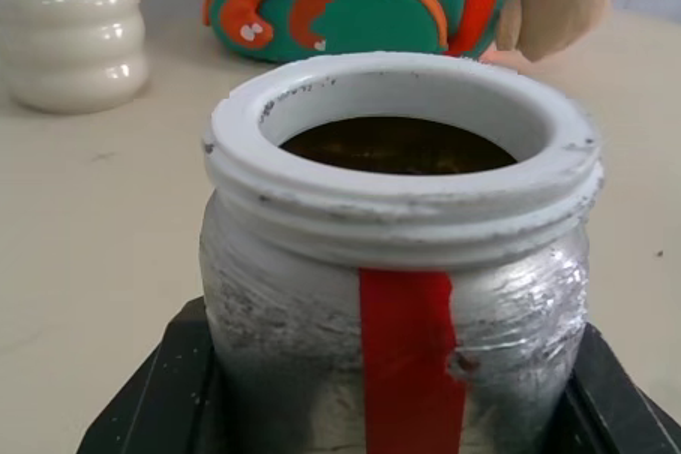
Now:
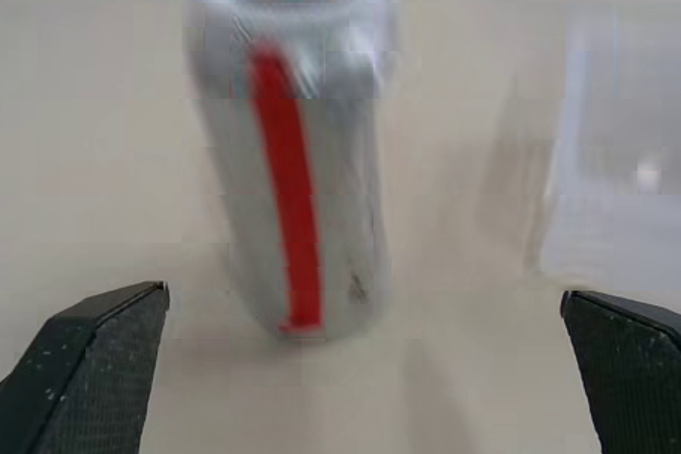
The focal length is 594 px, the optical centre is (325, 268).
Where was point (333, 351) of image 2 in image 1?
out of view
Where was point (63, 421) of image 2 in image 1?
on the gripper
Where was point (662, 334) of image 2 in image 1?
on the gripper
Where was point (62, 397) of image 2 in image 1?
on the gripper
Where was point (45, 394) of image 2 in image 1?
on the gripper
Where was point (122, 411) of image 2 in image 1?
on the gripper
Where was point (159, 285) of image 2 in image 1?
on the gripper
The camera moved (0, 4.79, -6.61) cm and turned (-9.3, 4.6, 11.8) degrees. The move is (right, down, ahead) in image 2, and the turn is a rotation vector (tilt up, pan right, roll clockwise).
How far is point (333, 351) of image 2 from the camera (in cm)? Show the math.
Same point in image 1: out of view, so can't triangulate
Depth ~ 21.5 cm
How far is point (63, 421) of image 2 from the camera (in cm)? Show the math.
Same point in image 1: it moves with the camera, so can't triangulate
Depth ~ 6.4 cm
